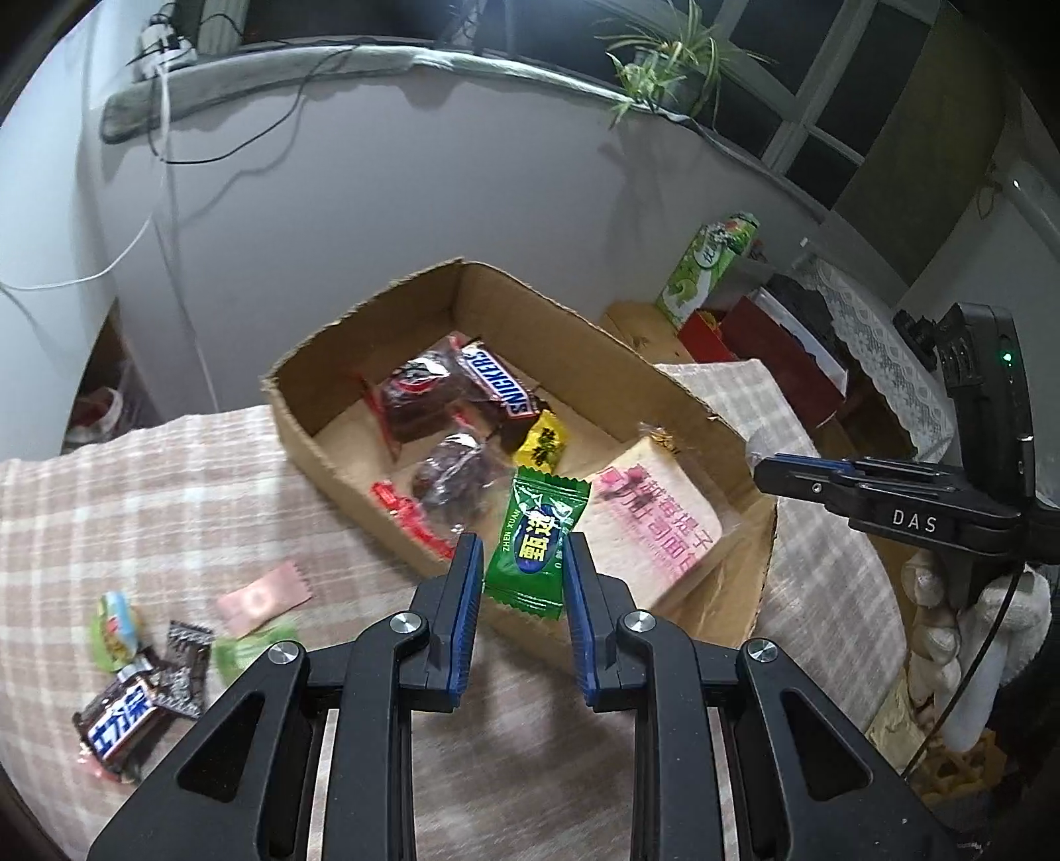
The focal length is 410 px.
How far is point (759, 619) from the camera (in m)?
0.230
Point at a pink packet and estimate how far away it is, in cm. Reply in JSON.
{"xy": [281, 590], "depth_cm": 16.5}
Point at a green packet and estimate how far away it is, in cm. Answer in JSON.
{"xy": [524, 575], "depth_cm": 11.7}
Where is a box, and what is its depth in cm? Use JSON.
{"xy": [594, 381], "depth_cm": 27.0}
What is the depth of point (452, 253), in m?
0.613
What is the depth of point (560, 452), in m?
0.258
